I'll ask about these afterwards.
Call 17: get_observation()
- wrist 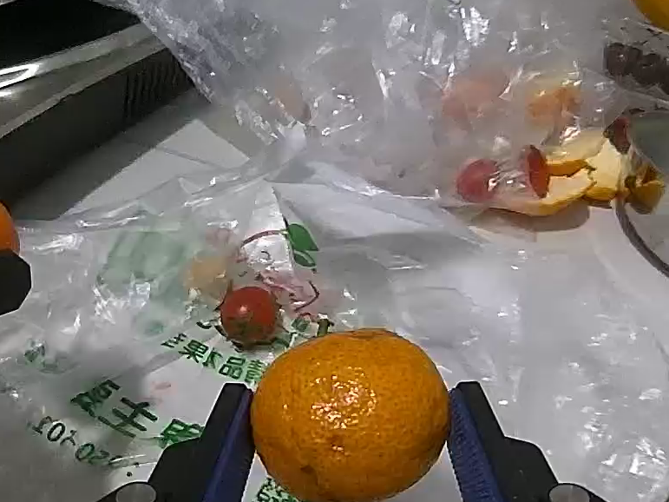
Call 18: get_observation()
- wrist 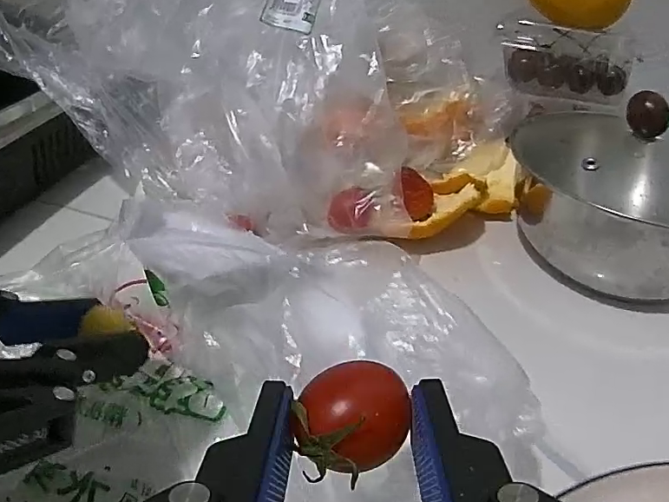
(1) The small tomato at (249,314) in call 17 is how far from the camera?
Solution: 23 centimetres from the camera.
